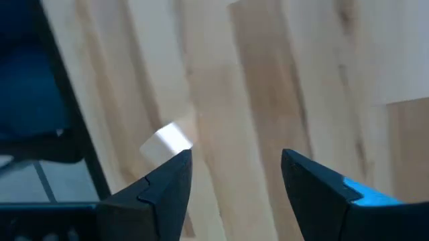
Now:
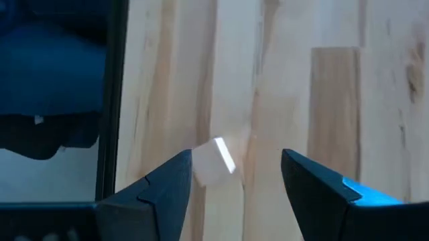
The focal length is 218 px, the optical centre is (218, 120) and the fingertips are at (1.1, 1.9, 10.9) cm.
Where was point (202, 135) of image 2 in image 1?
[155, 123]
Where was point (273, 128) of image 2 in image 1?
[214, 103]
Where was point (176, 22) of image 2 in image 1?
[96, 27]
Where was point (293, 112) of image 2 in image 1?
[229, 81]
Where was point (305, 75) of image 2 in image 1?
[229, 37]
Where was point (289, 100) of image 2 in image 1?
[223, 70]
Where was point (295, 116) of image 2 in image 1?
[232, 85]
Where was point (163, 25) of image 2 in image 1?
[86, 33]
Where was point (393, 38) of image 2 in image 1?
out of view
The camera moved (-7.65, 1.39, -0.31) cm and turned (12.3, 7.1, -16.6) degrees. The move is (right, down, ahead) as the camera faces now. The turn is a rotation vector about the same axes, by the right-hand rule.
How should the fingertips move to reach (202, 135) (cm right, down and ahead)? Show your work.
Same point in image 1: (155, 123)
Lens distortion: small
With the camera's turn undone = (155, 123) rotated by (-12.3, -7.1, 16.6) degrees = (118, 148)
Shift in x = 118 - 202 = -84 px
Pixels from centre = 118 - 218 = -100 px
Depth = (focal length * move right - pixels from centre * move ahead) / shift = (218 * (-7.65) - (-100) * (-0.31)) / (-84) = (-1667.7 - 31) / (-84) = -1698.7 / (-84) = 20.2 cm
Right of the camera = (x - centre x) * depth / focal length = (202 - 218) * 20.2 / 218 = -1.5 cm
Down from the camera = (y - centre y) * depth / focal length = (135 - 120) * 20.2 / 218 = 1.4 cm
From the fingertips = (right, down, depth) - fingertips = (-1.5, 1.4, 20.2) - (1.1, 1.9, 10.9) = (-2.6, -0.5, 9.3) cm
Between the fingers? no
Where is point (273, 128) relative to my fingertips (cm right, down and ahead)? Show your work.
Same point in image 1: (214, 103)
Lens distortion: small
With the camera's turn undone = (214, 103) rotated by (-12.3, -7.1, 16.6) degrees = (185, 145)
Shift in x = 185 - 273 = -88 px
Pixels from centre = 185 - 218 = -33 px
Depth = (focal length * move right - pixels from centre * move ahead) / shift = (218 * (-7.65) - (-33) * (-0.31)) / (-88) = (-1667.7 - 10.23) / (-88) = -1677.93 / (-88) = 19.1 cm
Right of the camera = (x - centre x) * depth / focal length = (273 - 218) * 19.1 / 218 = 4.8 cm
Down from the camera = (y - centre y) * depth / focal length = (128 - 120) * 19.1 / 218 = 0.7 cm
From the fingertips = (right, down, depth) - fingertips = (4.8, 0.7, 19.1) - (1.1, 1.9, 10.9) = (3.7, -1.2, 8.2) cm
Between the fingers? no
